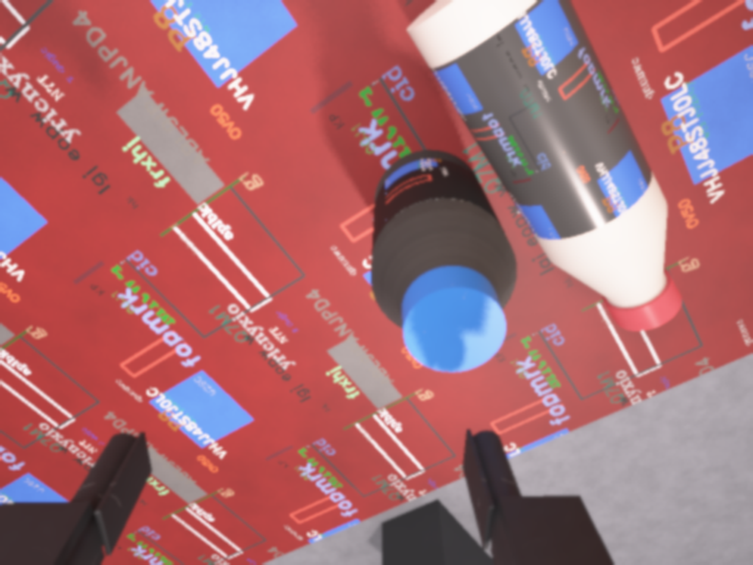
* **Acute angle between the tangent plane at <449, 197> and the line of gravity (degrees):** 0
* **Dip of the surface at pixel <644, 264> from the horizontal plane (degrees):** 26
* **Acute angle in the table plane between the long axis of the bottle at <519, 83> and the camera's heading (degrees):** 37
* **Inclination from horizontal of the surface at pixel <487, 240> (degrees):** 59
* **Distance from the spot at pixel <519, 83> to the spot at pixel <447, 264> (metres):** 0.07
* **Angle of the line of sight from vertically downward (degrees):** 29
